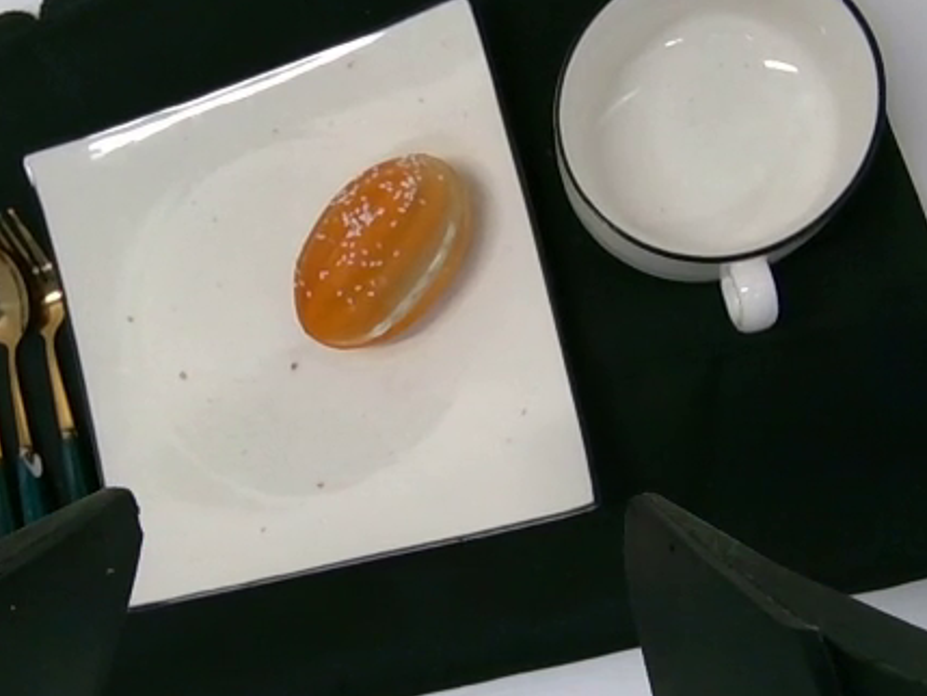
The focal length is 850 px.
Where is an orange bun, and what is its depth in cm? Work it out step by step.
Pixel: (381, 247)
Opposite edges: (318, 340), (450, 164)
Size in the image = sqrt((450 - 318)^2 + (340 - 164)^2) = 220 px
Real size: about 8.5 cm
Depth = focal length * real size / size in the image = 850 * 8.5 / 220 = 32.8 cm
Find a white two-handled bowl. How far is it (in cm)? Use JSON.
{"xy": [716, 106], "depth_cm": 32.6}
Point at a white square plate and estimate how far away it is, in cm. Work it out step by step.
Pixel: (262, 452)
Opposite edges: (250, 81), (367, 556)
Size in the image = sqrt((367 - 250)^2 + (556 - 81)^2) = 489 px
Real size: about 21.1 cm
Depth = focal length * real size / size in the image = 850 * 21.1 / 489 = 36.7 cm
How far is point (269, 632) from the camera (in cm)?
36.7
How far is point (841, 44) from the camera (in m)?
0.28
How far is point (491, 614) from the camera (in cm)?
34.4
